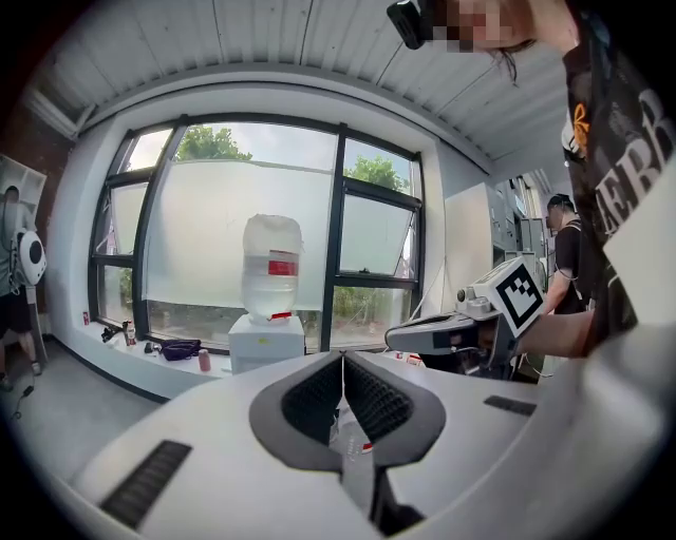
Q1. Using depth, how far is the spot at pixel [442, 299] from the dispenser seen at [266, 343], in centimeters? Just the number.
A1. 136.4

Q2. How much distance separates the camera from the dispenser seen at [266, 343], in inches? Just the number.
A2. 22.2

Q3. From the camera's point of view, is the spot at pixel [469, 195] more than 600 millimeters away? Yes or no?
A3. yes

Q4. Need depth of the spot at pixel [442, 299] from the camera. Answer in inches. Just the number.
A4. 49.5

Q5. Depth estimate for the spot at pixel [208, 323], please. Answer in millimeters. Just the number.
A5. 1042

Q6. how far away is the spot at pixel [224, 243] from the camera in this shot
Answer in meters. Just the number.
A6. 1.083

